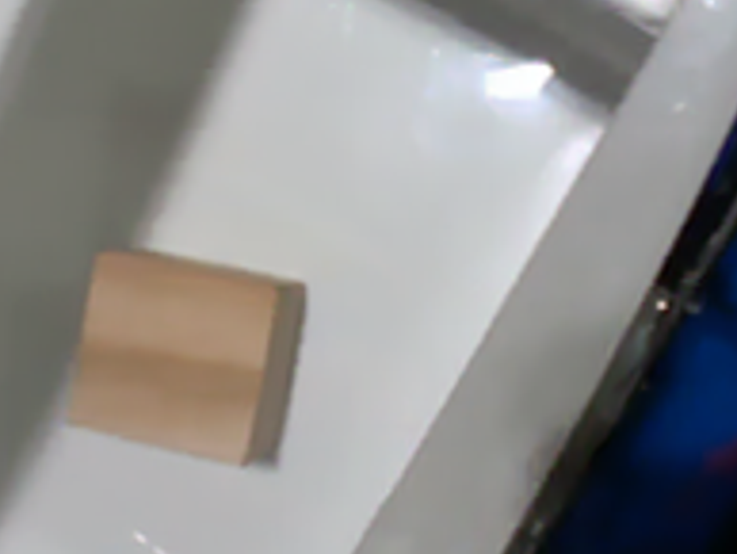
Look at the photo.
[request] Of the surface at (x=513, y=410) and the surface at (x=502, y=51), is the latter farther from the camera?
Options: No | Yes
[reply] Yes
[request] Quick one: depth of the surface at (x=658, y=181)?
Options: 425 mm | 203 mm
[reply] 203 mm
[request] Depth of the surface at (x=452, y=548) from the viewer?
Options: 418 mm | 832 mm | 210 mm
[reply] 210 mm
[request] What's the depth of the surface at (x=708, y=74) in this frame?
Options: 309 mm | 200 mm
[reply] 200 mm
